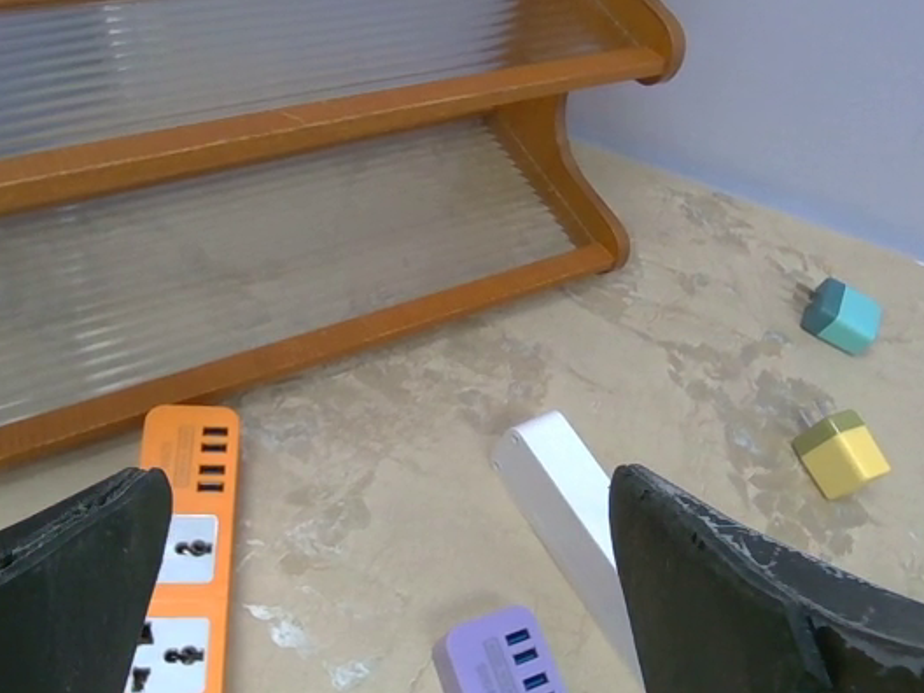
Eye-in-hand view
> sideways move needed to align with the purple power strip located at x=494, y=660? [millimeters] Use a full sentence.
The side offset from the fingertips to the purple power strip located at x=494, y=660 works out to 41 mm right.
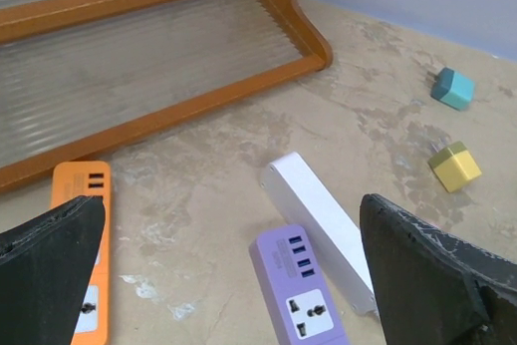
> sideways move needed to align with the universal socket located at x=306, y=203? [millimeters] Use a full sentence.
The side offset from the fingertips to the universal socket located at x=306, y=203 works out to 57 mm right.
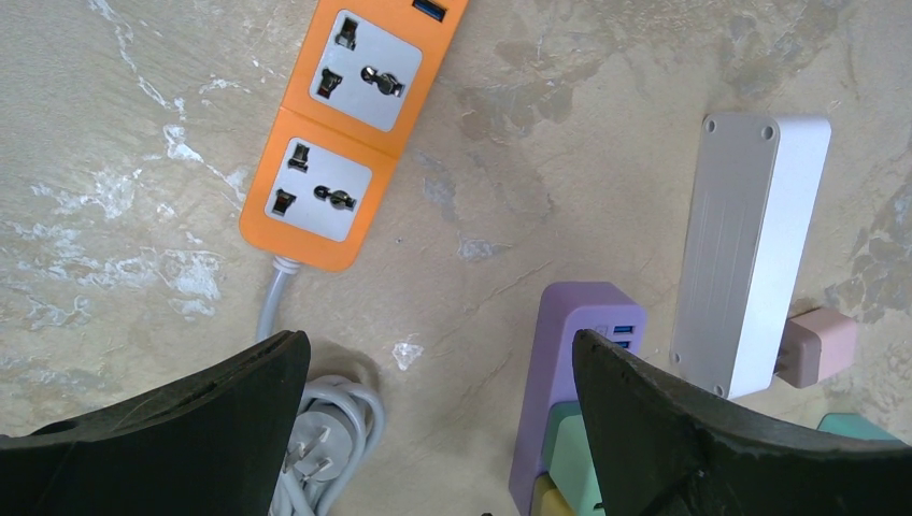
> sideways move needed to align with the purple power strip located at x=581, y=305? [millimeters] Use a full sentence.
The side offset from the fingertips to the purple power strip located at x=581, y=305 works out to 69 mm right.
